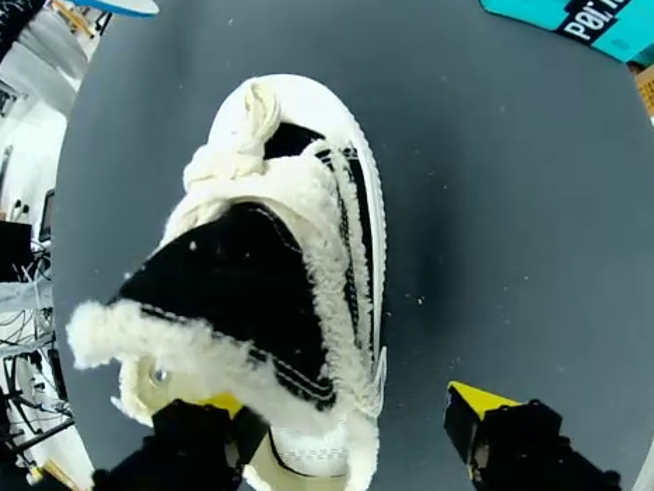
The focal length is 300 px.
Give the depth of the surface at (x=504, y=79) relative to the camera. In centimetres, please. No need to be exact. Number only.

18

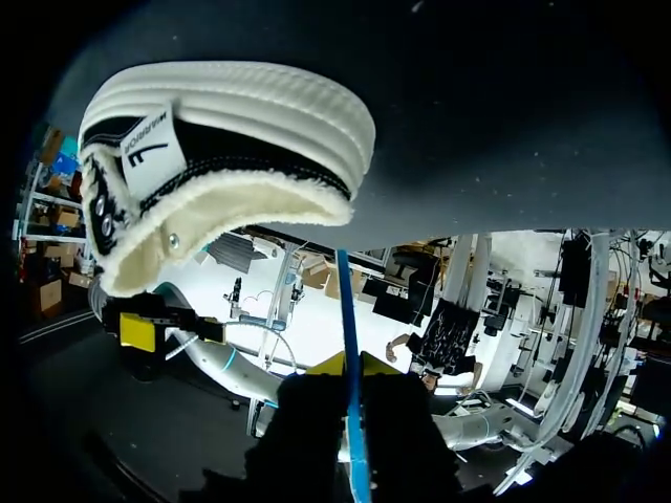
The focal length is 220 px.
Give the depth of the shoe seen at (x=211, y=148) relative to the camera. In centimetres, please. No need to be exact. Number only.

6

